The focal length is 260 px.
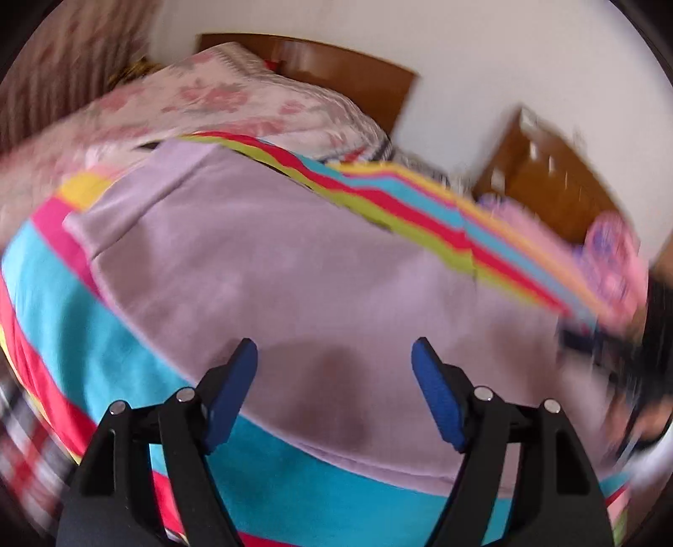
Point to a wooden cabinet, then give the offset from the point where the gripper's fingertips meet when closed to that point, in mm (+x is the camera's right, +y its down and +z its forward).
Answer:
(547, 173), offset (1267, -652, 938)

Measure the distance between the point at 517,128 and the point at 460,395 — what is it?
5.383 feet

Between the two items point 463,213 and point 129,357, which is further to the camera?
point 463,213

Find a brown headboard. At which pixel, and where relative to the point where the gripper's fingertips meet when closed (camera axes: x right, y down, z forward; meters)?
[349, 72], offset (0.084, -1.184, 1.000)

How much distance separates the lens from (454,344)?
0.173 meters

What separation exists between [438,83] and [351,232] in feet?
4.905

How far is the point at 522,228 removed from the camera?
927 millimetres

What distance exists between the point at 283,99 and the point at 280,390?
1.244 meters

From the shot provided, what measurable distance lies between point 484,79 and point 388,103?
61.5 centimetres

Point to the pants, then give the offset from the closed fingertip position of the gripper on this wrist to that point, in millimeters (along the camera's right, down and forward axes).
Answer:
[261,261], offset (-43, -44, 21)

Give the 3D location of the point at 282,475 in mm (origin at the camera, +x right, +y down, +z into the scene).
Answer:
(-26, 97, 98)

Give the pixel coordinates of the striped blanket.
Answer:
[76, 320]

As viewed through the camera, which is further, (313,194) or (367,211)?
(367,211)

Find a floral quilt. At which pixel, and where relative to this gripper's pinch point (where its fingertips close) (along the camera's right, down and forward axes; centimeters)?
(219, 97), offset (-54.5, -88.2, 79.5)

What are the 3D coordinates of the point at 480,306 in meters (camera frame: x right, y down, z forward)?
(0.133, 0.027, 0.212)

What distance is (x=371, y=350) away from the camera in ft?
0.480

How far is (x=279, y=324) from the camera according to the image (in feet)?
0.444

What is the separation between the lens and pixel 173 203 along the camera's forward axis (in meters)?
0.140

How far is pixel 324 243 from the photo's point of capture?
0.590 ft

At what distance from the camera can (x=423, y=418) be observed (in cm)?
12.3

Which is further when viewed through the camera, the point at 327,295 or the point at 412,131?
the point at 412,131

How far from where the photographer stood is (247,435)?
0.104m
